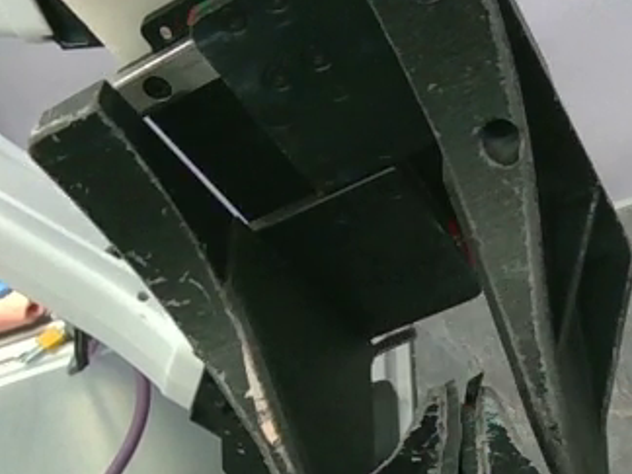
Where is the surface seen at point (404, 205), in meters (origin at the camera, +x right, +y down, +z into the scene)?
(0.022, -0.007, 0.204)

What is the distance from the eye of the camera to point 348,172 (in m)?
0.20

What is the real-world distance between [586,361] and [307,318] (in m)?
0.07

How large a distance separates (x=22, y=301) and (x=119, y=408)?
0.781ft

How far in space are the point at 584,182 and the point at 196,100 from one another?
0.09 metres

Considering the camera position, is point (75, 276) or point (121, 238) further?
point (75, 276)

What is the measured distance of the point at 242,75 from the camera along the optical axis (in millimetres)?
181

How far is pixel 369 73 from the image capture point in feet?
0.59

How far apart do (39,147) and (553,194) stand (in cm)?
10.9

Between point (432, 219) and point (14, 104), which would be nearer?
point (432, 219)

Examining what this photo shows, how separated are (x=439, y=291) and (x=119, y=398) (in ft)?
1.72

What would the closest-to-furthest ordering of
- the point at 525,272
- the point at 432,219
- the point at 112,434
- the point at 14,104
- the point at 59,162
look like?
the point at 525,272 → the point at 59,162 → the point at 432,219 → the point at 112,434 → the point at 14,104

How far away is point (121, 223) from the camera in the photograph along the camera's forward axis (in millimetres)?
189

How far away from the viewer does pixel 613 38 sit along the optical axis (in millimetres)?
654

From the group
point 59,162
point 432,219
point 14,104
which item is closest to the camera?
point 59,162

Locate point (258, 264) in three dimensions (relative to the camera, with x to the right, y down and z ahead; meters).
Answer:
(-0.012, 0.007, 0.203)

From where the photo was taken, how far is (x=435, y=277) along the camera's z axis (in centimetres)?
21.9

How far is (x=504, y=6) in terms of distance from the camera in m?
0.16

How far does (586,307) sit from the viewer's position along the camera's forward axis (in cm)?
19.3

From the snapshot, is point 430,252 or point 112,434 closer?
point 430,252

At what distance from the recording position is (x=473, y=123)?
0.16 m

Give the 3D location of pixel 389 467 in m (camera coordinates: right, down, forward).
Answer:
(0.009, 0.028, 0.102)

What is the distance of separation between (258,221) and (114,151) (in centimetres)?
4.2
